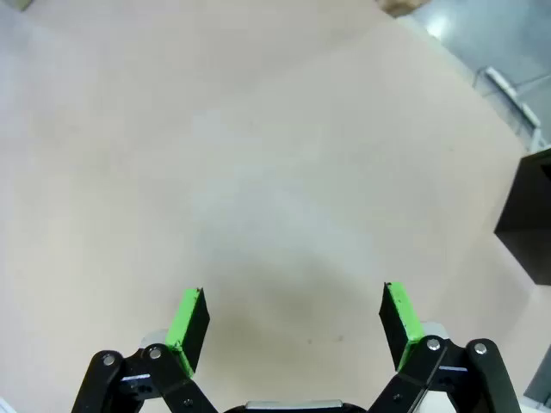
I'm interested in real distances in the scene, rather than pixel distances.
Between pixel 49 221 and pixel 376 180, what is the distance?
0.966 ft

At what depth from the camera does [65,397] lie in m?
0.212

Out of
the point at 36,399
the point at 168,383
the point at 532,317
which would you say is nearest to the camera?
the point at 168,383

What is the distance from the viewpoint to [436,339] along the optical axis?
90mm

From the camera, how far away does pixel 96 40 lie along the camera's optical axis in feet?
0.813

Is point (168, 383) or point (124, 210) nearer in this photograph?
point (168, 383)

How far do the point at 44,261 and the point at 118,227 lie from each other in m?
0.084

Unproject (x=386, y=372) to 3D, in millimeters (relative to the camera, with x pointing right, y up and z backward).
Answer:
(101, -147, -250)

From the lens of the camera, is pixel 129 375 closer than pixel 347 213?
Yes

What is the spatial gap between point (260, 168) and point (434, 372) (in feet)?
0.675

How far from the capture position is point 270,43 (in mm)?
267

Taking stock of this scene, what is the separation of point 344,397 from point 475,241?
20.0 centimetres

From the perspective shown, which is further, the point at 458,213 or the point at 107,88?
the point at 458,213

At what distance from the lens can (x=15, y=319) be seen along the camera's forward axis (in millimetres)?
213

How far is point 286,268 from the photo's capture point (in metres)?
0.249

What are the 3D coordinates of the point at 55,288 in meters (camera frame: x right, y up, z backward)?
(-0.194, -0.066, -0.223)

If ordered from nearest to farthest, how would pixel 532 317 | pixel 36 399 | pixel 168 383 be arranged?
1. pixel 168 383
2. pixel 36 399
3. pixel 532 317

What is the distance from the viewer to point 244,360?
237mm

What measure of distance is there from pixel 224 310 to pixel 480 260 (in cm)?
25.6

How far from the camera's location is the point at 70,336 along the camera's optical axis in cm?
22.0

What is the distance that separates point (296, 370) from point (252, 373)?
0.121ft

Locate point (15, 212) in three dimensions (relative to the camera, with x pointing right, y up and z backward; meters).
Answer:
(-0.247, 0.000, -0.223)

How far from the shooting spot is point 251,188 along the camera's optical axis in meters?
0.252
